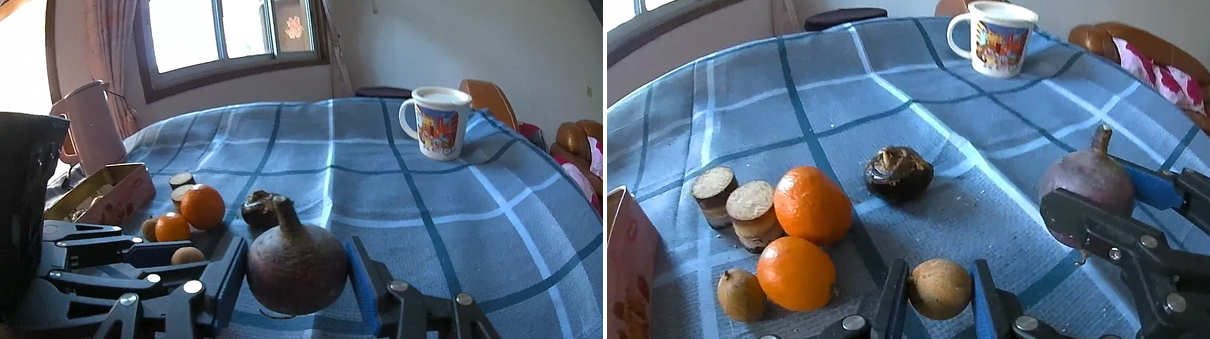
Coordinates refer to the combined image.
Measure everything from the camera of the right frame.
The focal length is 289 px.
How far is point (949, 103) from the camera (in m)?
0.30
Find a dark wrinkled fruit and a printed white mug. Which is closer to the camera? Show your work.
Dark wrinkled fruit: at (897, 173), depth ~ 17.6 cm
Printed white mug: at (996, 38), depth ~ 33.3 cm
Compare the depths: 17.6 < 33.3
Closer to the camera: dark wrinkled fruit
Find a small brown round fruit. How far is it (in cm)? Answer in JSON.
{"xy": [939, 289], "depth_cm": 10.2}
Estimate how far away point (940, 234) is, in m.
0.17
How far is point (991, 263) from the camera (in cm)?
15.9
